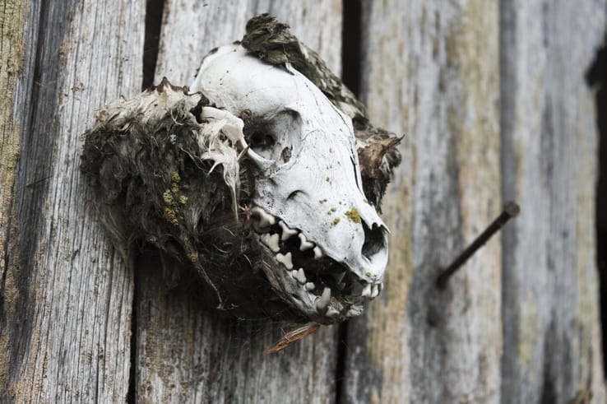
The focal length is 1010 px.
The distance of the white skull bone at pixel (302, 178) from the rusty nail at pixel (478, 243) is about 22.0 cm.
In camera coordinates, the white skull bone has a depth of 56.1 cm.
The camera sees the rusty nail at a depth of 73.5 cm.
